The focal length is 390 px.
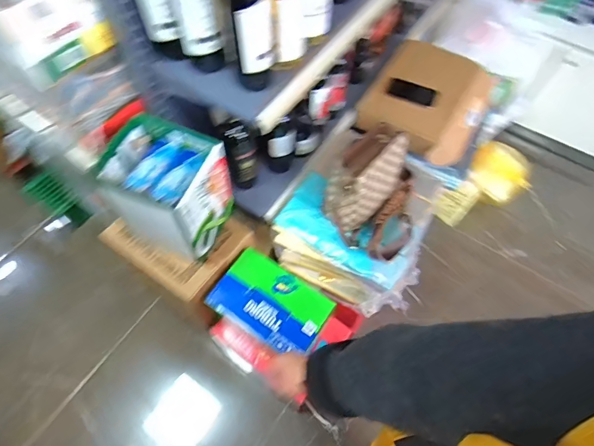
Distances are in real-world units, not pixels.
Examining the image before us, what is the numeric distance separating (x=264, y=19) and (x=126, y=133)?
1.268 feet

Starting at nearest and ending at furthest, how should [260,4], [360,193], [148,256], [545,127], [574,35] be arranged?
[260,4], [360,193], [148,256], [574,35], [545,127]

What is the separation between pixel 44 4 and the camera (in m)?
0.617

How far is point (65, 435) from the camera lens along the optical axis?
46.39 inches

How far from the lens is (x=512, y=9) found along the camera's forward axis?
134.0 centimetres

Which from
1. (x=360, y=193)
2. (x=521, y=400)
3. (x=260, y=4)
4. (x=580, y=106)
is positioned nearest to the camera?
(x=521, y=400)

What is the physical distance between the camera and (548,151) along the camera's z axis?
1713 mm

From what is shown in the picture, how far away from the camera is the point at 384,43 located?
1224 mm

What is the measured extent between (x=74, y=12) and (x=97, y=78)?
0.123 metres

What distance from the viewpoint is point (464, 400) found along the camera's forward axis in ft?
1.025

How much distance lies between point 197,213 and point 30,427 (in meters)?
0.925

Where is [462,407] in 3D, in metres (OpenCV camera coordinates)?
(0.133, 0.149, 0.316)

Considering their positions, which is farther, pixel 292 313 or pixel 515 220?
pixel 515 220

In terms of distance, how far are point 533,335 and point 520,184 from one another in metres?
1.440

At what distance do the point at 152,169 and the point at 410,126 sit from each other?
2.317 ft

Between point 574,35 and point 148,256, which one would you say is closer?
point 148,256

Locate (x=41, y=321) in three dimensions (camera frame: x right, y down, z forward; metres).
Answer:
(-0.895, 0.343, 1.367)

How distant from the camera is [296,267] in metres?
1.060

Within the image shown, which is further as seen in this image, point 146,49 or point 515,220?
point 515,220

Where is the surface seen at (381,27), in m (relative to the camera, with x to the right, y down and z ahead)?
(0.241, -0.558, 1.115)

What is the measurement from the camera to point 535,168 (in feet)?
5.967

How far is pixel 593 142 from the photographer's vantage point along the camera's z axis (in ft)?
5.099

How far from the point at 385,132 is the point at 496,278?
170.2 centimetres
